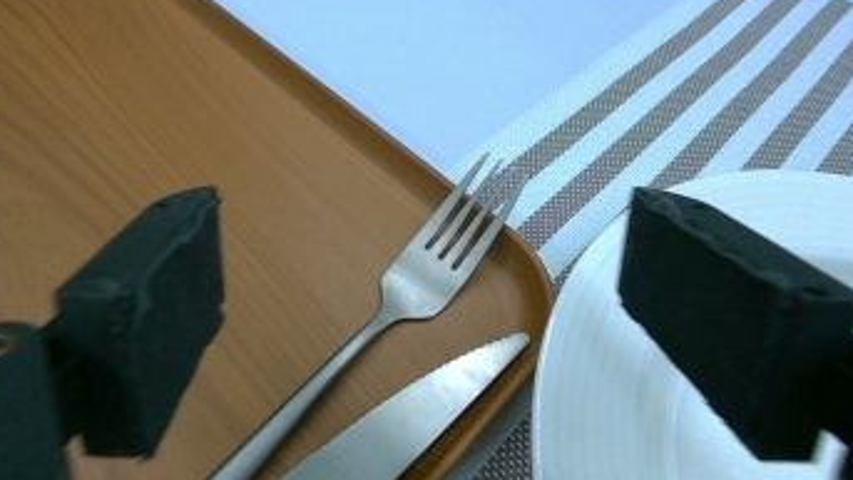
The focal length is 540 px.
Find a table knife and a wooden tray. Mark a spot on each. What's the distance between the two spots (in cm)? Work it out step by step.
Table knife: at (376, 448), depth ≈ 14.6 cm
Wooden tray: at (65, 93), depth ≈ 23.8 cm
Offset in the image plane ≈ 17.7 cm
Depth offset = 23.8 - 14.6 = 9.2 cm
Total distance = sqrt(offset in the image plane^2 + depth offset^2) = sqrt(17.7^2 + 9.2^2) = 19.9 cm
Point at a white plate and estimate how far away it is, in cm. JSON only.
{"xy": [625, 426], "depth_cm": 13.2}
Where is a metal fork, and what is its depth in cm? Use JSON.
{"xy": [436, 264], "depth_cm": 18.5}
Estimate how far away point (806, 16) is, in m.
0.312
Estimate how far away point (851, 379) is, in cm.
6.1
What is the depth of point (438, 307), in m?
0.177
